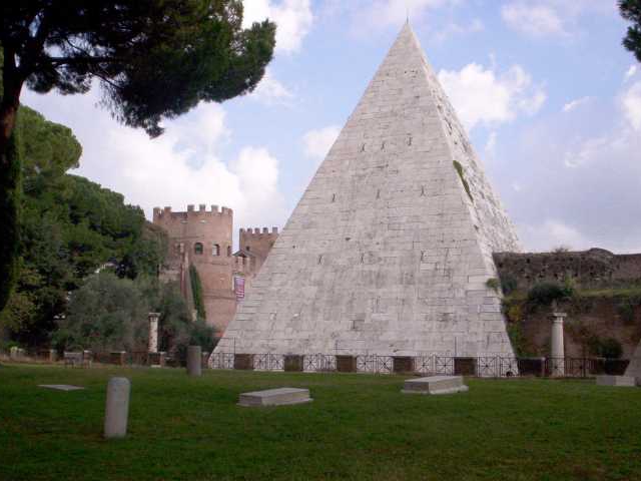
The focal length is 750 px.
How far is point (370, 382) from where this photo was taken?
11.5 meters

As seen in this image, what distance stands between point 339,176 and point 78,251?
15.0 meters

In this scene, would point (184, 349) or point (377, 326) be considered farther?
point (184, 349)

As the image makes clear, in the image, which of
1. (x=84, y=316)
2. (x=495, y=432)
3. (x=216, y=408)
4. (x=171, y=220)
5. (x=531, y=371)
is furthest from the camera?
(x=171, y=220)

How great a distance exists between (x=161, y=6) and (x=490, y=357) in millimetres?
9924

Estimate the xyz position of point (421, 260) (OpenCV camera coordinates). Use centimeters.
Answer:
(244, 47, 1808)

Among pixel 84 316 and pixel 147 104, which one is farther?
pixel 84 316

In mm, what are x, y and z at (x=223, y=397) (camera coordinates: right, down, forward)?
(-1107, 1795, 8525)

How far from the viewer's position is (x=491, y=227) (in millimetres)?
20032

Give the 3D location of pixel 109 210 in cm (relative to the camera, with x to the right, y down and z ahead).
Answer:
(-956, -134, 3369)

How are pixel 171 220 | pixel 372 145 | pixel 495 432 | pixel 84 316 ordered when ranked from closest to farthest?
pixel 495 432, pixel 372 145, pixel 84 316, pixel 171 220

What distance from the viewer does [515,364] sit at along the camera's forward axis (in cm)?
1597

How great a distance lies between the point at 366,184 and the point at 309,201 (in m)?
1.64

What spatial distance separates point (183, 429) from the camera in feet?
21.0

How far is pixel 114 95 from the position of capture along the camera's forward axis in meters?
12.8

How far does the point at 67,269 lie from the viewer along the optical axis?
27844mm

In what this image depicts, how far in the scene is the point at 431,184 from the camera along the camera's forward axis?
1898cm

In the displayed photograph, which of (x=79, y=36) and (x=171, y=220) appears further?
(x=171, y=220)

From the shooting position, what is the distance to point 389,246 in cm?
1860

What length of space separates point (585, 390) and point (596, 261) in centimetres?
963

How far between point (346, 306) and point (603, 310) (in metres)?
5.92

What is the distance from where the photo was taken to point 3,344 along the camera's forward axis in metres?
25.0

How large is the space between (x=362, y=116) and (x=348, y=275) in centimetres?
504
